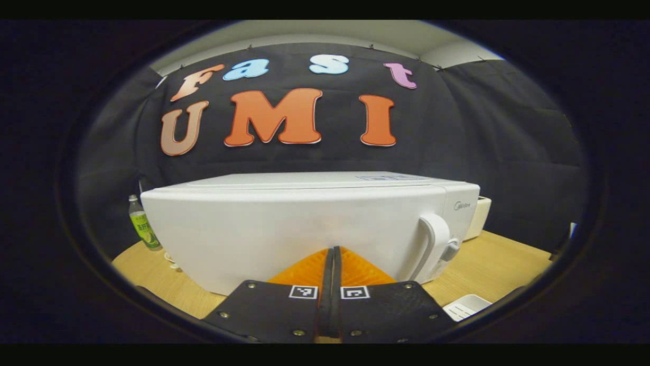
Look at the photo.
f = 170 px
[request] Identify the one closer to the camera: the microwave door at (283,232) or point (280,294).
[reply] Point (280,294).
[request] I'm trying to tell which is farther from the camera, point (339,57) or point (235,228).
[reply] Point (339,57).
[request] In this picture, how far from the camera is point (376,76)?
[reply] ~63.2 centimetres.
